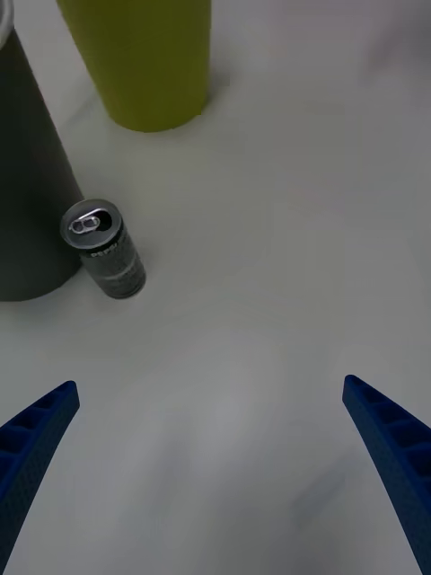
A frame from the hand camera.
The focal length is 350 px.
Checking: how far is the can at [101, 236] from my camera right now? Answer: The depth is 29.8cm.
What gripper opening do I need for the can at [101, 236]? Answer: 4.8cm
